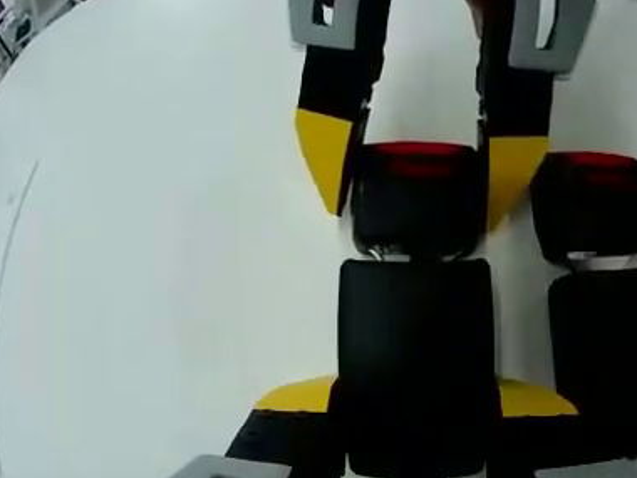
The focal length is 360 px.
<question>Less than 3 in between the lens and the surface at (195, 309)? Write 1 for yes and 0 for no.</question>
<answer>0</answer>
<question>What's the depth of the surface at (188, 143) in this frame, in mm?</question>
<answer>197</answer>
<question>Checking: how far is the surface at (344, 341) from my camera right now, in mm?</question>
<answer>105</answer>
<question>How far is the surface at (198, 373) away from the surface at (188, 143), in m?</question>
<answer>0.126</answer>
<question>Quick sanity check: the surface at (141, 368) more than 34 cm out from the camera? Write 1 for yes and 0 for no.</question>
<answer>0</answer>
